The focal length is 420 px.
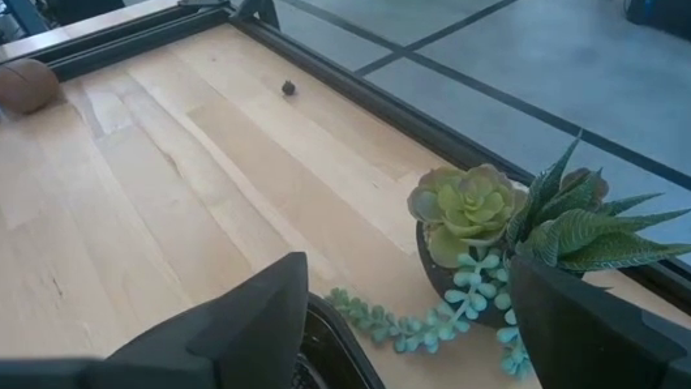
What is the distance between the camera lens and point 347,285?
11.92 inches

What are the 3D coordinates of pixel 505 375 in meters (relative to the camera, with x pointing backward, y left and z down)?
(-0.244, -0.096, 0.108)

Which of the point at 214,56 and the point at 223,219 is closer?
the point at 223,219

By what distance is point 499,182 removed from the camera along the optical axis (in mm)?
251

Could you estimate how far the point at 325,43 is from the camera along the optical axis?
241.6 cm

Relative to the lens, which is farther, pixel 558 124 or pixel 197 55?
pixel 558 124

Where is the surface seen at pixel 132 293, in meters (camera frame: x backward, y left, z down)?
(-0.320, 0.156, 0.073)

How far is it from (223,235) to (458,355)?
0.204m

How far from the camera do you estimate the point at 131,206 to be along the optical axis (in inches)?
15.28

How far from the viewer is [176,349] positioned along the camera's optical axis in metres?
0.062

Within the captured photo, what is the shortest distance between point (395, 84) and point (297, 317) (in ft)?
6.692

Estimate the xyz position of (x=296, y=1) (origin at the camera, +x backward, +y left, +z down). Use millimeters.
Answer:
(-2884, 319, -1275)

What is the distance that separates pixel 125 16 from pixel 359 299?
62.2 centimetres

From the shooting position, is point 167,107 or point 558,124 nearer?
point 167,107

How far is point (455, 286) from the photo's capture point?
23.0cm

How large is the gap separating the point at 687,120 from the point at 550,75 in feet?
1.944

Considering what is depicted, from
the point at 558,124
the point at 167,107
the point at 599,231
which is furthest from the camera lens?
the point at 558,124

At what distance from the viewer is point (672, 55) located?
1963mm

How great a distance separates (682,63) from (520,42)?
29.44 inches

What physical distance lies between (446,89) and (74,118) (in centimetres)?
169.7

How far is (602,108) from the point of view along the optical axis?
5.714ft

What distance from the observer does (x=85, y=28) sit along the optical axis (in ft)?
2.153

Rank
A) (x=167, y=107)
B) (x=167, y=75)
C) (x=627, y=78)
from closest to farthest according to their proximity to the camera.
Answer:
(x=167, y=107), (x=167, y=75), (x=627, y=78)
